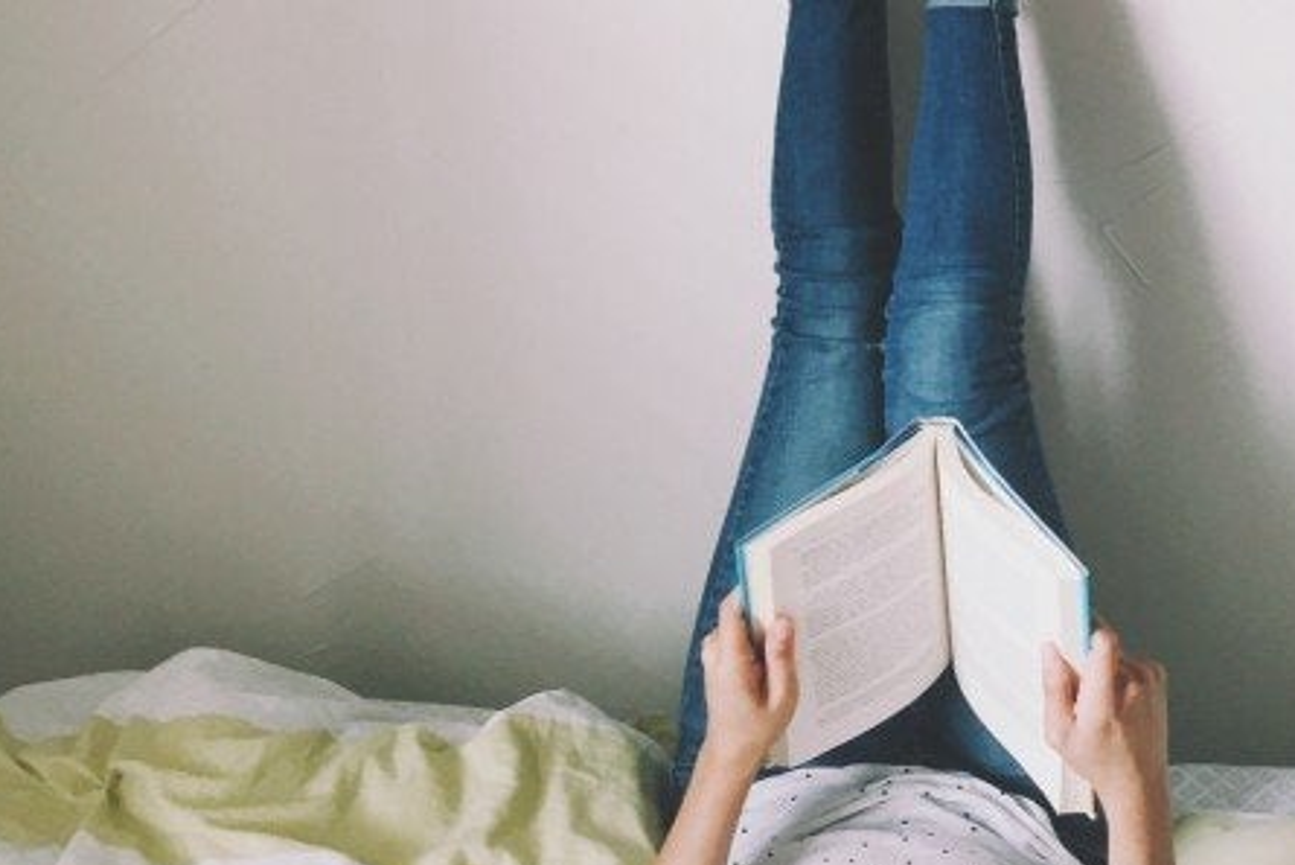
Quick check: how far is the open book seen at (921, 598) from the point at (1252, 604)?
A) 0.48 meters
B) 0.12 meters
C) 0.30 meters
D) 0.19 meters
A)
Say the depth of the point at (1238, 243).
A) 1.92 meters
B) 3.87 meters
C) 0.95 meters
A)
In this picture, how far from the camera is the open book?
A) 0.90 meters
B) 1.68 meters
B)
